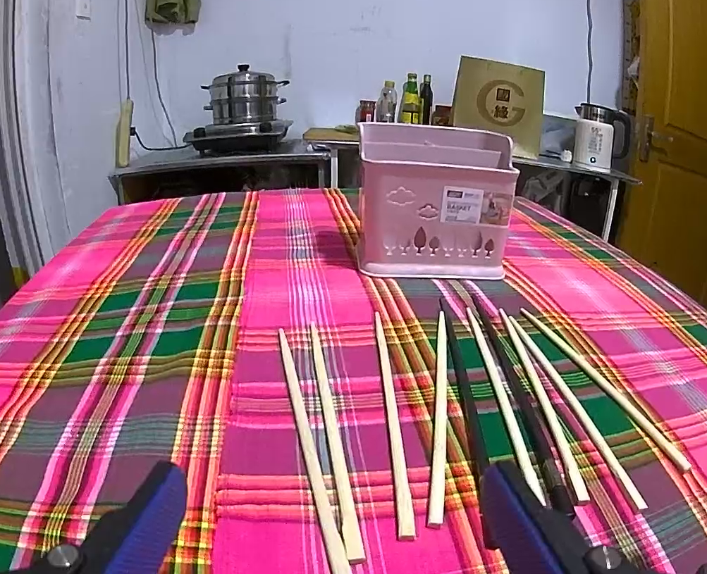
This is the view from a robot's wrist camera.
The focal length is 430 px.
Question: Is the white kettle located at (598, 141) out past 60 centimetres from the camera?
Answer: Yes

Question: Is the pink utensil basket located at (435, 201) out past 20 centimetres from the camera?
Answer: Yes

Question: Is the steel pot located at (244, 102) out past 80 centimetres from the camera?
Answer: Yes

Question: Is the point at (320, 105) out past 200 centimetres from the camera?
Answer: No

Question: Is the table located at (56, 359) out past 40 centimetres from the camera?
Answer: No

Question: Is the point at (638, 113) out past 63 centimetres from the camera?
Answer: Yes

